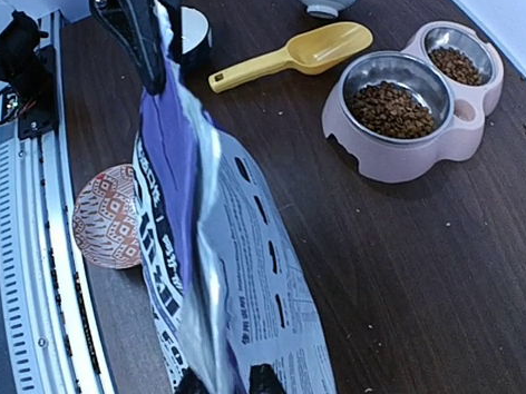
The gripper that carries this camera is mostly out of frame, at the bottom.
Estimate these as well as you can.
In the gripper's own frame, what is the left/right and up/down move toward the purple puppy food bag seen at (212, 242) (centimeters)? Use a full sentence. To center the purple puppy food bag seen at (212, 242) on the tool axis, the gripper moves 0.5cm to the left and 3.4cm up.
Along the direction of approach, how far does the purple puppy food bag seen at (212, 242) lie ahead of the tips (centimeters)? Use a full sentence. The axial distance from the jaws to the purple puppy food bag seen at (212, 242) is 1.7cm.
